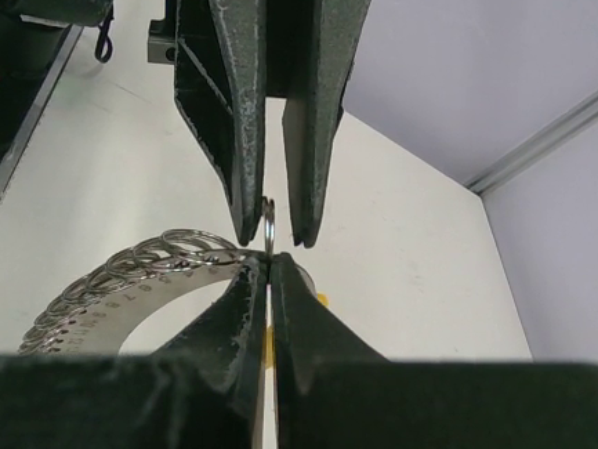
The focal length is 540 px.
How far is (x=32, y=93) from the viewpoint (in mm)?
446

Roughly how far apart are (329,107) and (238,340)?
83mm

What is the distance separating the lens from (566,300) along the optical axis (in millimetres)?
786

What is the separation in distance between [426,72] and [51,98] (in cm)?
56.5

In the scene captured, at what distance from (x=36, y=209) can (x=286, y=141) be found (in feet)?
0.98

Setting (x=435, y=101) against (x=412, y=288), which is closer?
(x=412, y=288)

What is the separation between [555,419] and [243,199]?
0.386 feet

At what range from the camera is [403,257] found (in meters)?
0.70

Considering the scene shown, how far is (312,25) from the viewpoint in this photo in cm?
14.9

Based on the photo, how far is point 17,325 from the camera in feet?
1.14

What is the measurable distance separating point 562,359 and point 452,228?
232mm

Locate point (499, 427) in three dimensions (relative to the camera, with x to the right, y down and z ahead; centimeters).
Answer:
(1.2, 1.2, 3.3)

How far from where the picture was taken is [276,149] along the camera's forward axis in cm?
62.5

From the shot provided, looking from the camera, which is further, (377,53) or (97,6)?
(377,53)

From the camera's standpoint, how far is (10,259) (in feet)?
1.21

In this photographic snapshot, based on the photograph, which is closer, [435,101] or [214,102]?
[214,102]

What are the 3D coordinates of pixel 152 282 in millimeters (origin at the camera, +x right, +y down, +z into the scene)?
(-41, 16, 151)

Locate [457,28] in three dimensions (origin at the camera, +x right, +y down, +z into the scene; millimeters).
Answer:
(228, -282, 769)

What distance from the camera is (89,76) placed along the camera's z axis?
510 millimetres

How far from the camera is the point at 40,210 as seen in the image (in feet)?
1.32

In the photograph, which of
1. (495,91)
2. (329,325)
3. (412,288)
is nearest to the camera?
(329,325)

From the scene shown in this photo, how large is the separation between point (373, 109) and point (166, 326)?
57.6 centimetres

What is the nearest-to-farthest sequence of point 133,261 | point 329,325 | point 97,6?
point 329,325, point 133,261, point 97,6
